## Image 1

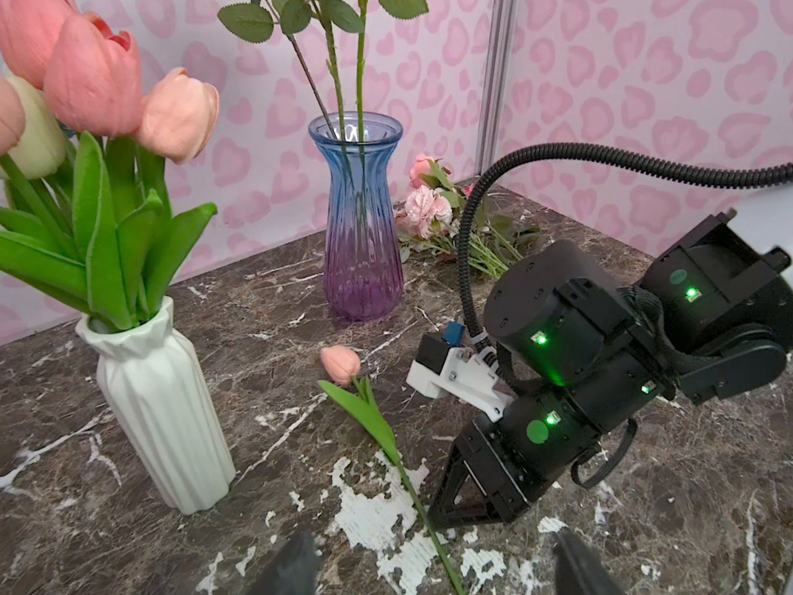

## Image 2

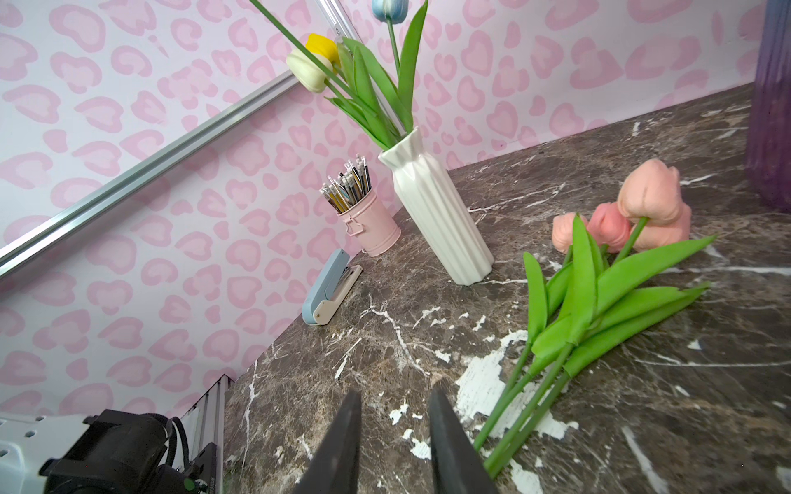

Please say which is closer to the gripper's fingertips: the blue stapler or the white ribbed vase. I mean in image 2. the white ribbed vase
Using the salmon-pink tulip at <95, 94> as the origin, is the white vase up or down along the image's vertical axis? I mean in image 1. down
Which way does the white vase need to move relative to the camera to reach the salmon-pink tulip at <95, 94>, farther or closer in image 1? closer
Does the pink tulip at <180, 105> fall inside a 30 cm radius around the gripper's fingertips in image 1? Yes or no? yes
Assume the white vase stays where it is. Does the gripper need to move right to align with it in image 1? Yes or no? no
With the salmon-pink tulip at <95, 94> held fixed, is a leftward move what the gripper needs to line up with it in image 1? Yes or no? yes
